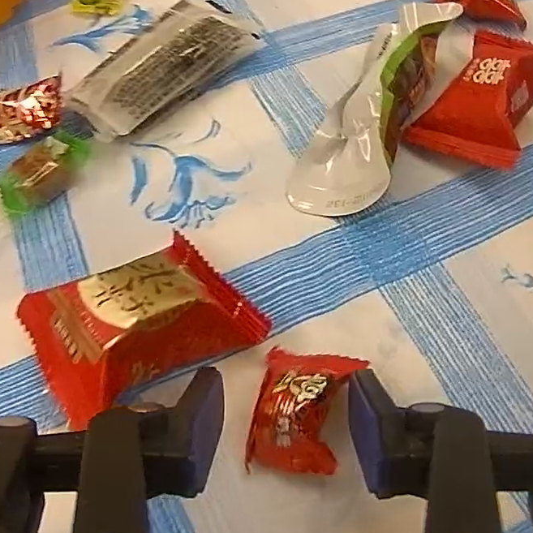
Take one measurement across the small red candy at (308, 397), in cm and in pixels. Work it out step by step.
Real size ~ 3.4 cm
Edge pixels: (289, 473), (319, 355)
Size in pixels = sqrt((319 - 289)**2 + (473 - 355)**2) = 122 px
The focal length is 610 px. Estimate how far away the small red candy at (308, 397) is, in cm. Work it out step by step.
Distance from the camera = focal length * real size / size in pixels = 610 * 3.4 / 122 = 17.0 cm
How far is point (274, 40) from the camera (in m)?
0.279
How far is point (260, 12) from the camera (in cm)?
29.3
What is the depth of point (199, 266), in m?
0.192
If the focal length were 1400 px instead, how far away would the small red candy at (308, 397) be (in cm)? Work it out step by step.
Distance from the camera = focal length * real size / size in pixels = 1400 * 3.4 / 122 = 39.0 cm
